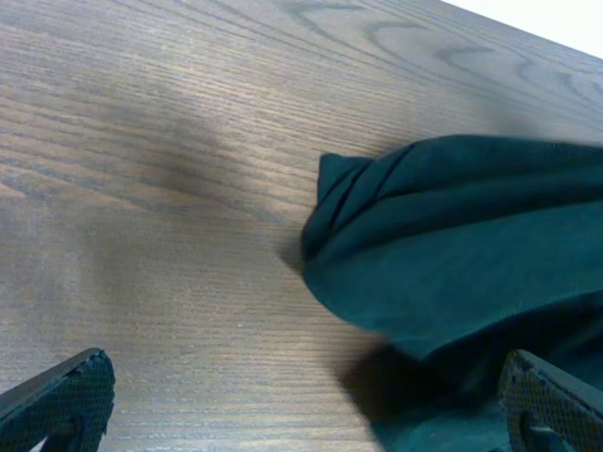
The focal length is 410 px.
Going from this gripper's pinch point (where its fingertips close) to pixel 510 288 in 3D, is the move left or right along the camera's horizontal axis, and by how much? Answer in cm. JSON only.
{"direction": "right", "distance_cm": 12.2}

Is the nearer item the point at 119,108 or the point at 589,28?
the point at 119,108

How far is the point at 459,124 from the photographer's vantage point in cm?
46.7

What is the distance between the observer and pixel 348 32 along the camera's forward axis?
453 millimetres

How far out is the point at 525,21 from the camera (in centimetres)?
59.6

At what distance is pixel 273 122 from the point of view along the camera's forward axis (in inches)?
14.51

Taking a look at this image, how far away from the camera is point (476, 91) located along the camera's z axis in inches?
19.77

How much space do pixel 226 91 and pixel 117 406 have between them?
261mm

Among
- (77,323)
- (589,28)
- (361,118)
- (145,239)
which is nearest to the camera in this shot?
(77,323)

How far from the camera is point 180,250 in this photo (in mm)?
296

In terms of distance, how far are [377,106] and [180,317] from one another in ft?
0.95

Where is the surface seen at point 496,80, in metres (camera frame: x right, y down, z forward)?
(0.253, -0.188, 0.526)

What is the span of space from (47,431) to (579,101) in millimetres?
719

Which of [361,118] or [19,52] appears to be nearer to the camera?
[19,52]

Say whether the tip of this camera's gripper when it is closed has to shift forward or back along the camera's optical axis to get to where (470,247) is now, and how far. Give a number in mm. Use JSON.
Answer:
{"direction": "forward", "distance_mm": 155}

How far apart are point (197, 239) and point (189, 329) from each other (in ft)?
0.22

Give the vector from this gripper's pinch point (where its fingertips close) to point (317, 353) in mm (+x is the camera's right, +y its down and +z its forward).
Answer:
(13, 62, 212)

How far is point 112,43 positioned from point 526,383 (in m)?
0.37

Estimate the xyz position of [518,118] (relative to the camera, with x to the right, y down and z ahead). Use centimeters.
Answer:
(27.4, -13.6, 51.4)

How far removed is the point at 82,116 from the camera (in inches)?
11.97

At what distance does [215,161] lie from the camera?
0.33 m

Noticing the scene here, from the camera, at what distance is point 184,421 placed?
0.847ft

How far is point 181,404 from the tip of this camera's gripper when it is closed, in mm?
200

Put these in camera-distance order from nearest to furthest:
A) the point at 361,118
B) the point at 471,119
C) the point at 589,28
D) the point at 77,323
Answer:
the point at 77,323
the point at 361,118
the point at 471,119
the point at 589,28

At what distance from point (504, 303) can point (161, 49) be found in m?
0.33

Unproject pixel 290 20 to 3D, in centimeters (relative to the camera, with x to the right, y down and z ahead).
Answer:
(-1.1, -21.5, 42.5)

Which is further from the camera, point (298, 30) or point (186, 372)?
point (298, 30)
